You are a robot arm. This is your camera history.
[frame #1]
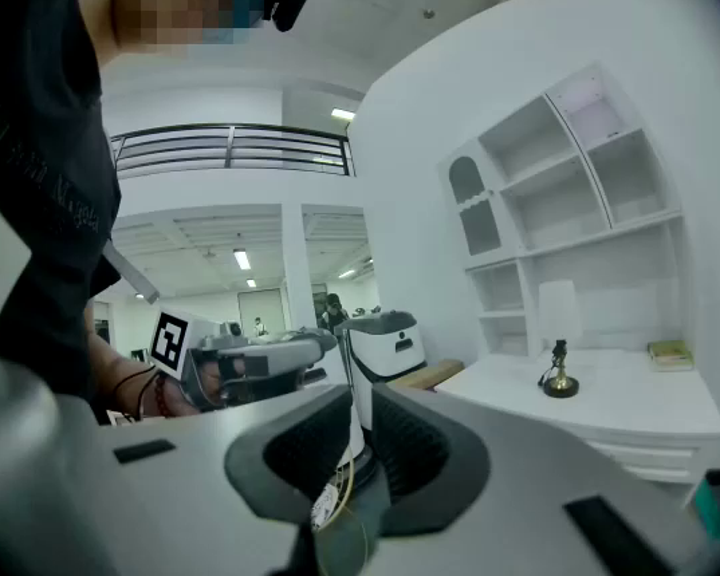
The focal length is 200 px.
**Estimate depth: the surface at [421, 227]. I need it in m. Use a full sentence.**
The distance between the camera and the surface at [421, 227] comes out to 1.54 m.

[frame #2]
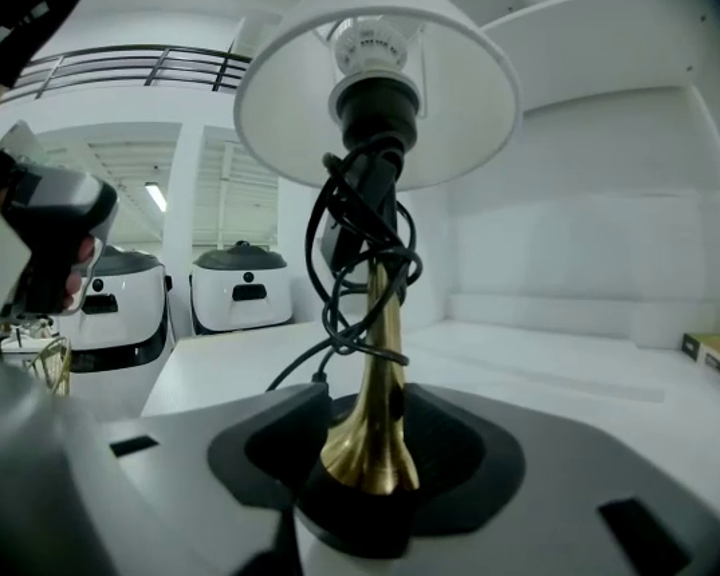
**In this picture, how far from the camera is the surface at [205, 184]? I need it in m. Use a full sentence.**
From the lens, the surface at [205, 184] is about 2.32 m away.

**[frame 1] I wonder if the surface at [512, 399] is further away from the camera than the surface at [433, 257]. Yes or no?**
No.

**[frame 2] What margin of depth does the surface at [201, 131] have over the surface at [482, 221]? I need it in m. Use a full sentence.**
The depth of the surface at [201, 131] exceeds that of the surface at [482, 221] by 0.80 m.

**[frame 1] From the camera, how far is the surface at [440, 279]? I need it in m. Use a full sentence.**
The distance from the camera to the surface at [440, 279] is 1.43 m.

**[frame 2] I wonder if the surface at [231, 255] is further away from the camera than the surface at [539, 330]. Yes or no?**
Yes.

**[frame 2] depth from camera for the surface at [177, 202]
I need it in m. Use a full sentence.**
The camera is separated from the surface at [177, 202] by 1.21 m.

